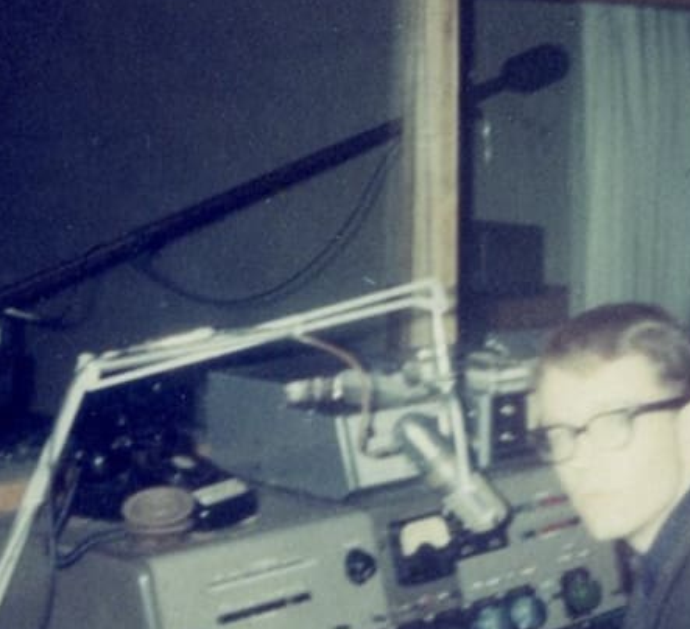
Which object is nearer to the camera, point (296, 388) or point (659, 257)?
point (296, 388)

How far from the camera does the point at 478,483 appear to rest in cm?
179

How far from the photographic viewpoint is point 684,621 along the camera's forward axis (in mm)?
1558

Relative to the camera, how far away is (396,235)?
9.57ft

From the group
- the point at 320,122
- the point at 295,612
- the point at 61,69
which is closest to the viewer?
the point at 295,612

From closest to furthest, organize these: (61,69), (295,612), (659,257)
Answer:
1. (295,612)
2. (659,257)
3. (61,69)

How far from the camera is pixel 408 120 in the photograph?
9.42 ft

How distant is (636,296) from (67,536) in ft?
6.14

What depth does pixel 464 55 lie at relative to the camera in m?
3.03

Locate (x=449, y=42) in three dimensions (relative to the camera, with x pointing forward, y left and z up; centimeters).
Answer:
(281, -21, 54)

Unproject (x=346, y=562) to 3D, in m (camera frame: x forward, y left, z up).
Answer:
(1.93, 0.00, -0.34)

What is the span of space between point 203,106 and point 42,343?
53.1 inches

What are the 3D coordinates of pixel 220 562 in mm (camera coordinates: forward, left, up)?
(1809, 159, -318)

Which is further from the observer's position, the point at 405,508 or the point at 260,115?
the point at 260,115

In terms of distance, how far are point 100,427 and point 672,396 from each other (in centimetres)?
96

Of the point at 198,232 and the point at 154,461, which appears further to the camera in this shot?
the point at 198,232

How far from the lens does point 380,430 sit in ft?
6.82

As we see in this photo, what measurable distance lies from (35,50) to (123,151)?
2.07 ft

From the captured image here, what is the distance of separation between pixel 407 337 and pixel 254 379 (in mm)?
738

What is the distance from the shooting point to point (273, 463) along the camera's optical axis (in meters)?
2.16

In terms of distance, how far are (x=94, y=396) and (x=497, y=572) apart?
0.82 m

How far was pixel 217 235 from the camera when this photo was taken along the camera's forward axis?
5.16 metres

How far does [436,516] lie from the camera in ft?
6.75
